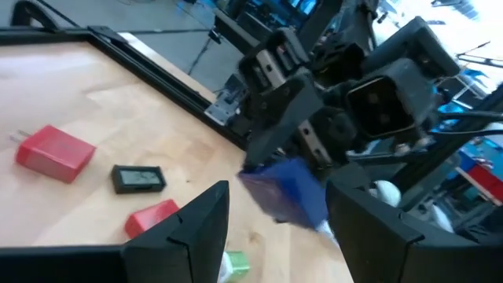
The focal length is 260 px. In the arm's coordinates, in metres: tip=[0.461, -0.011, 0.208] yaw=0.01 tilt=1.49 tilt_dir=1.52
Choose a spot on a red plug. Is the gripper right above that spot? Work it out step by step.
Red plug: at (53, 153)
Spot straight below the gripper: below the image
Gap right in the image ≈ -0.146 m
Gap up in the image ≈ 0.140 m
Image right, in the arm's axes = (cos(yaw), sin(yaw)) = (cos(0.01), sin(0.01)) = (1.000, 0.010)
Image up, in the arm's axes = (-sin(yaw), cos(yaw)) = (-0.010, 1.000)
Move = gap right × image right + gap up × image up = -0.146 × (1.000, 0.010) + 0.140 × (-0.010, 1.000) = (-0.147, 0.139) m
Target = tip + move = (0.461, -0.011) + (-0.147, 0.139) = (0.314, 0.128) m
Distance to move = √((-0.147)² + 0.139²) = 0.202 m
Lined up (within 0.02 m)? 0.202 ≥ 0.02, so no
